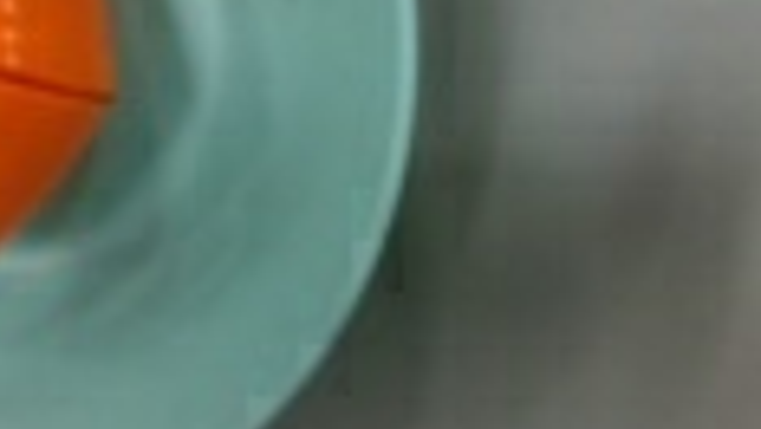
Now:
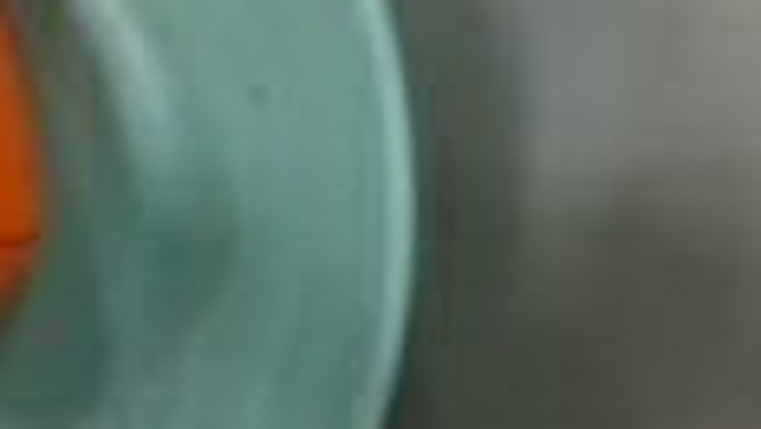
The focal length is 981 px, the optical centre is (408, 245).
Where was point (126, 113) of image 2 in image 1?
[178, 7]
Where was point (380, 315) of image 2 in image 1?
[390, 144]
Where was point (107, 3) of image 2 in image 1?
out of view
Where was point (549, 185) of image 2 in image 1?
[527, 74]
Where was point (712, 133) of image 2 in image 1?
[661, 31]
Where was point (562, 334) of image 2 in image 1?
[535, 200]
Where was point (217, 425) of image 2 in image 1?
[256, 256]
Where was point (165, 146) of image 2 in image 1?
[210, 34]
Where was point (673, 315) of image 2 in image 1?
[626, 184]
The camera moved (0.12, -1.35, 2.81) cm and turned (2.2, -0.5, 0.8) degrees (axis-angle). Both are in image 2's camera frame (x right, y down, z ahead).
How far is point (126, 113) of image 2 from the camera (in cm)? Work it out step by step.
Same point in image 1: (178, 7)
Lens distortion: small
Without the rotation = (178, 7) rotated by (-2.2, 0.5, -0.8) degrees = (186, 50)
Parallax in y = 50 - 113 = -63 px
Pixels from centre = 50 - 245 = -195 px
Depth = (focal length × move down - pixels from centre × move ahead) / parallax = (981 × (-1.35) - (-195) × 2.81) / (-63) = (-1324.35 - (-547.95)) / (-63) = -776.4 / (-63) = 12.3 cm
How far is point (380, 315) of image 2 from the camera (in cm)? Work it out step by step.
Same point in image 1: (390, 144)
Lens distortion: small
Without the rotation = (390, 144) rotated by (-2.2, 0.5, -0.8) degrees = (397, 182)
Parallax in y = 182 - 315 = -133 px
Pixels from centre = 182 - 245 = -63 px
Depth = (focal length × move down - pixels from centre × move ahead) / parallax = (981 × (-1.35) - (-63) × 2.81) / (-133) = (-1324.35 - (-177.03)) / (-133) = -1147.32 / (-133) = 8.6 cm
